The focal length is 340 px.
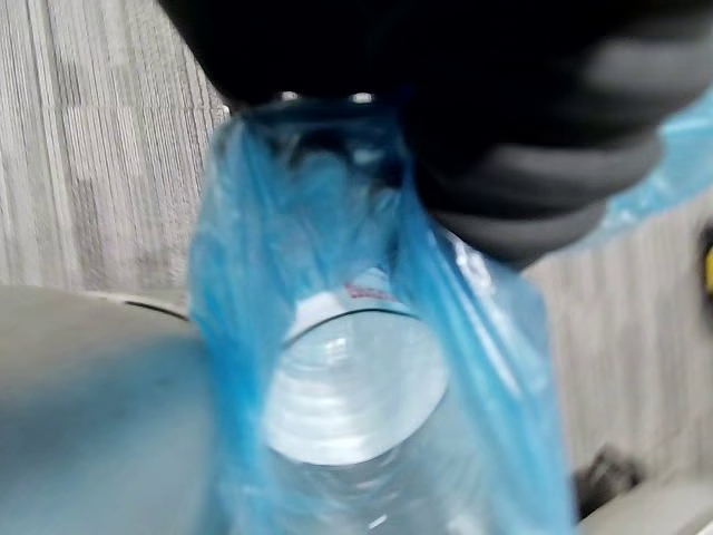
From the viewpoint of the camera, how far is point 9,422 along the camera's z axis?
6.8 centimetres

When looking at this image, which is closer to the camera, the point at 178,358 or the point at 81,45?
the point at 178,358

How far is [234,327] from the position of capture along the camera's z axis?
3.44 inches

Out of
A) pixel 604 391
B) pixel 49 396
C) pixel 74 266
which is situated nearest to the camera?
pixel 49 396

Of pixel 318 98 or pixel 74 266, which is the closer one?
pixel 318 98

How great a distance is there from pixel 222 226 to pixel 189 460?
55 millimetres

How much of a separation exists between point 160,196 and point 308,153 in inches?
20.57

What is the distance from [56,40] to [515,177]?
0.676 meters

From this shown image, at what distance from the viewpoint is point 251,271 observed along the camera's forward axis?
0.086 m

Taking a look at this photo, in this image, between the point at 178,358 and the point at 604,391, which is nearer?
the point at 178,358

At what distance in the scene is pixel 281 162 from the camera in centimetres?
8.2

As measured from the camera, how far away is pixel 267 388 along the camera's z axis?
0.083 meters

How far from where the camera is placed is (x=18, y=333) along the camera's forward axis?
0.310ft

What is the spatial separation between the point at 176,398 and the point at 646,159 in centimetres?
10.9

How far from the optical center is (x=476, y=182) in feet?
0.209

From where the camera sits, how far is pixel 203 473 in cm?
7.6

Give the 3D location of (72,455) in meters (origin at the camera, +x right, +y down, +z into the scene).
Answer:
(-0.059, 0.036, 0.067)

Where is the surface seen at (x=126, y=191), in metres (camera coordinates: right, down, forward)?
(-0.346, -0.123, 0.487)

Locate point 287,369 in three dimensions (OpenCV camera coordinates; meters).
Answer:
(-0.019, 0.022, 0.082)

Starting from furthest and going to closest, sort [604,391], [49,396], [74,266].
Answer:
[604,391] > [74,266] > [49,396]

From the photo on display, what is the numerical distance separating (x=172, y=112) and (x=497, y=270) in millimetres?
597

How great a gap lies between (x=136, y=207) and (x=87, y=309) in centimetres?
46.8

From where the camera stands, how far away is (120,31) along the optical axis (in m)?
0.492
